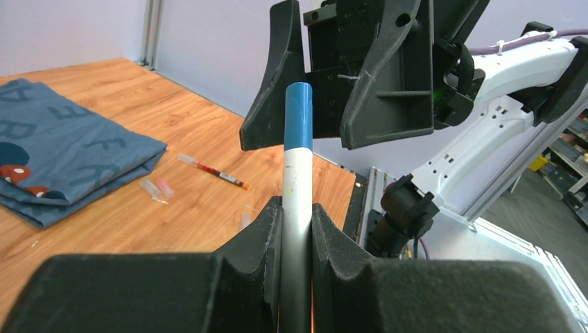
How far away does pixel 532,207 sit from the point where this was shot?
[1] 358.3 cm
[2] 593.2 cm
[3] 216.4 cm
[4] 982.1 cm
1
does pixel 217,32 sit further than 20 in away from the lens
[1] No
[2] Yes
2
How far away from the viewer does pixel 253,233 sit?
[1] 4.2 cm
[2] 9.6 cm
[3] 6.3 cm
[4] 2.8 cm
2
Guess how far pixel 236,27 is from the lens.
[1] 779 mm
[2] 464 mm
1
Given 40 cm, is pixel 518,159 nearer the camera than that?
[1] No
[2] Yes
1
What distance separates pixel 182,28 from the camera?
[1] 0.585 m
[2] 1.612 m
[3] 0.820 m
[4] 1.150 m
3
